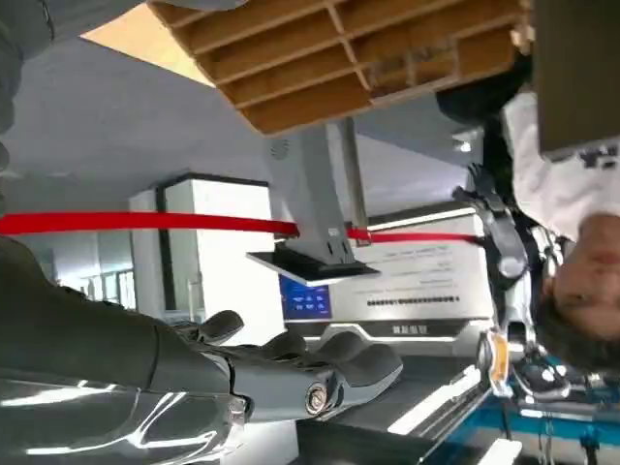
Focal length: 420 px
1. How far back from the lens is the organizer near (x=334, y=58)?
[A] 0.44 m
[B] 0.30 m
[B] 0.30 m
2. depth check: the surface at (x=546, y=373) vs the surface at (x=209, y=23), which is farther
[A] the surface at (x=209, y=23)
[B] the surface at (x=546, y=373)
[B] the surface at (x=546, y=373)
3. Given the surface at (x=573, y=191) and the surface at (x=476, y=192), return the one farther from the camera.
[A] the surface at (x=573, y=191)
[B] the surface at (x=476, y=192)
[B] the surface at (x=476, y=192)
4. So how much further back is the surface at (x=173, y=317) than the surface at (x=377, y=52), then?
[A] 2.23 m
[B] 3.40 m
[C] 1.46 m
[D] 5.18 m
[B] 3.40 m
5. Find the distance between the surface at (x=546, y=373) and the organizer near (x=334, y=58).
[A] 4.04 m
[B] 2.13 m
[B] 2.13 m
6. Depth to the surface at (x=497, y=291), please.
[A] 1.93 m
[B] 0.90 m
[A] 1.93 m
